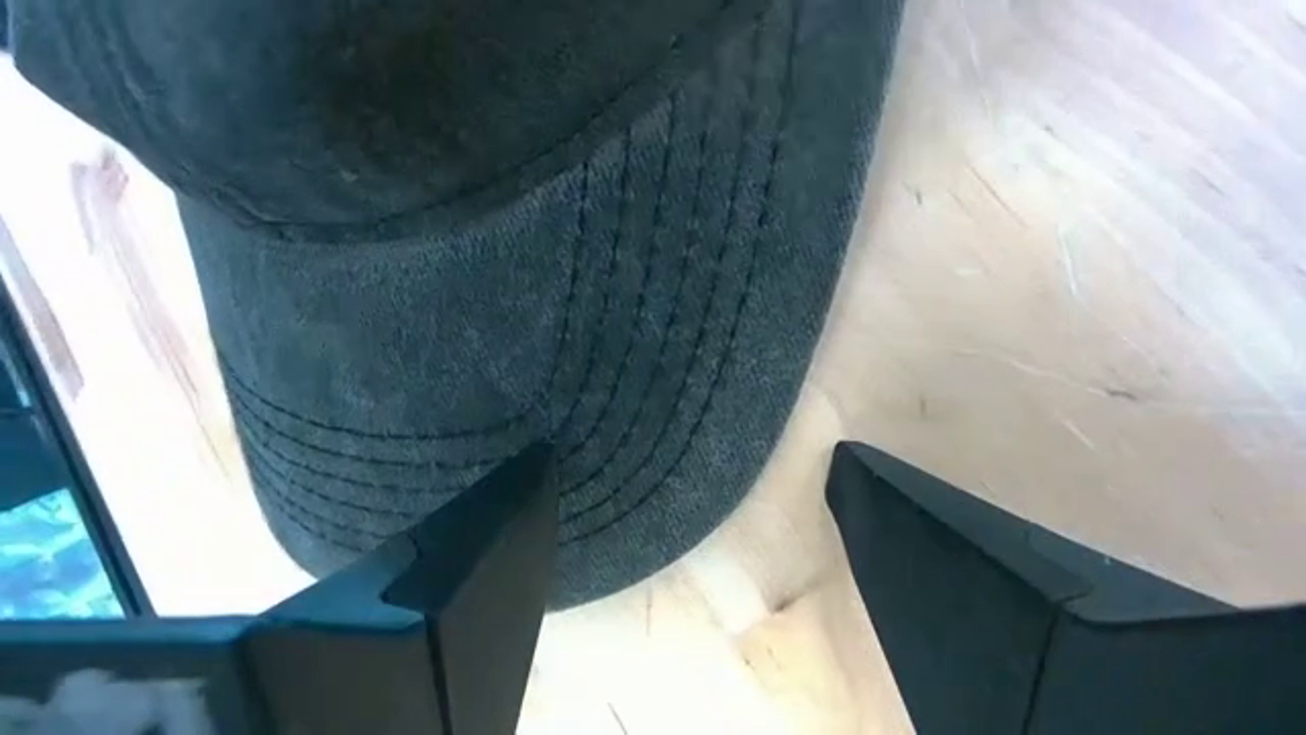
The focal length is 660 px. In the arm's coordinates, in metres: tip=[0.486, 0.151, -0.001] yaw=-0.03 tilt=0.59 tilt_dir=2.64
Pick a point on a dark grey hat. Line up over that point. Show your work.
Dark grey hat: at (519, 192)
Going straight down, the gripper lands at: (717, 482)
Offset right in the picture ≈ -0.027 m
Offset up in the picture ≈ 0.047 m
Picture right, in the arm's axes = (cos(yaw), sin(yaw)) = (cos(-0.03), sin(-0.03)) = (1.000, -0.030)
Picture up, in the arm's axes = (-sin(yaw), cos(yaw)) = (0.030, 1.000)
Move = offset right · picture right + offset up · picture up = -0.027 · (1.000, -0.030) + 0.047 · (0.030, 1.000) = (-0.026, 0.048) m
New position = tip + move = (0.486, 0.151) + (-0.026, 0.048) = (0.460, 0.199) m
Distance to move = √((-0.026)² + 0.048²) = 0.055 m
Lined up already (within 0.02 m)? 0.055 ≥ 0.02, so no
